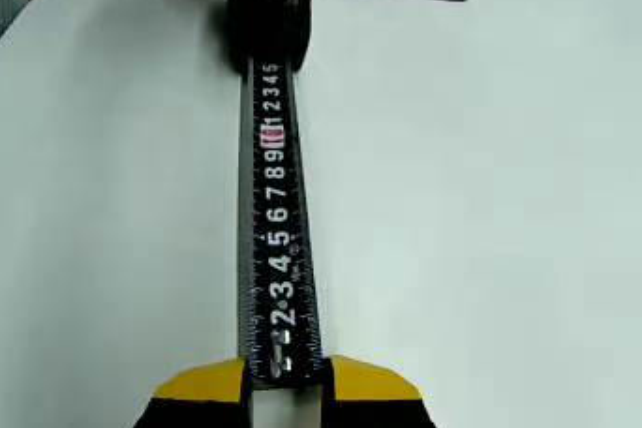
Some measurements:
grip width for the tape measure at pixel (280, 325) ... 2.5 centimeters
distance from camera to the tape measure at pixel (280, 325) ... 12.2 centimeters
